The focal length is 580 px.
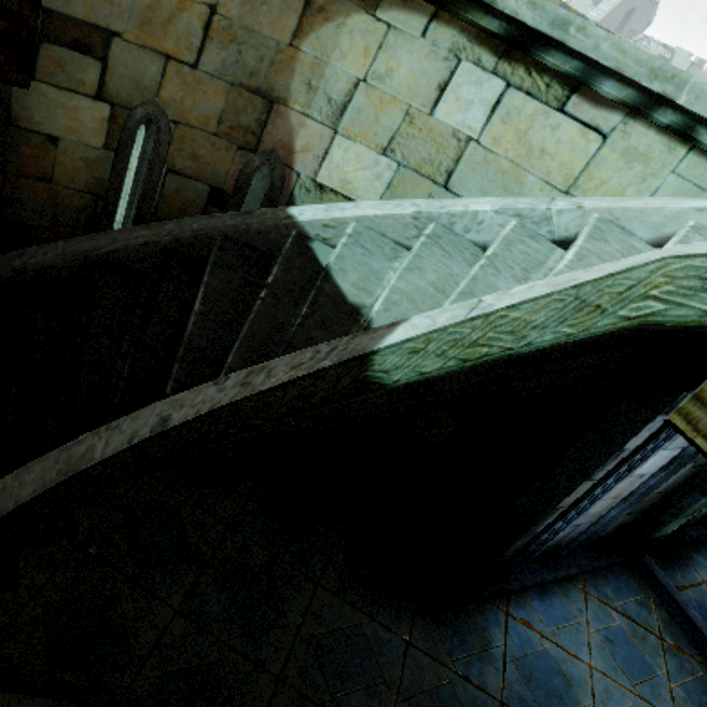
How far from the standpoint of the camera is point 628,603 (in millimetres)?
7128

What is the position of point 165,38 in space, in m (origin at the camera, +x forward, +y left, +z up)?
(3.86, 1.32, 2.19)

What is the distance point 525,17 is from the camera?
368 cm

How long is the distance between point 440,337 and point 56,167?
3.66m

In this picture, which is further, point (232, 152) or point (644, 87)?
point (232, 152)

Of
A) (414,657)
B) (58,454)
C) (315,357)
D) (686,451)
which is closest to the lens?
(315,357)

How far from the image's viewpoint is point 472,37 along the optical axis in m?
3.90

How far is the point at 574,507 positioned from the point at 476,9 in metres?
4.37

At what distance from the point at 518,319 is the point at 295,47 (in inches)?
122

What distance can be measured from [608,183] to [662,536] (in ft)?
17.8

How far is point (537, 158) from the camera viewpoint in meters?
4.16

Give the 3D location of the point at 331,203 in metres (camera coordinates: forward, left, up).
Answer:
(4.43, 0.19, 1.16)

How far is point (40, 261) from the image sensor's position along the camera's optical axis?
423 centimetres

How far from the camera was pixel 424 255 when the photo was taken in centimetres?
354

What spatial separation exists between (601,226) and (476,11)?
5.29 ft

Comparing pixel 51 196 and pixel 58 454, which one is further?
pixel 51 196

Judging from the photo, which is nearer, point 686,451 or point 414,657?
point 414,657

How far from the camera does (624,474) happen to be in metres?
5.74

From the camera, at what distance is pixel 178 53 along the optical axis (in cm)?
392

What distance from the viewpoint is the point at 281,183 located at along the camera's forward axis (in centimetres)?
453

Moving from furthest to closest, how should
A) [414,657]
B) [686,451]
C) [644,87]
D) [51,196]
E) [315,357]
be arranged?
1. [686,451]
2. [414,657]
3. [51,196]
4. [644,87]
5. [315,357]

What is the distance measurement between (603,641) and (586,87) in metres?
5.49

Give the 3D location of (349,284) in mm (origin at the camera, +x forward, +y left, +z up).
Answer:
(3432, 38, 410)
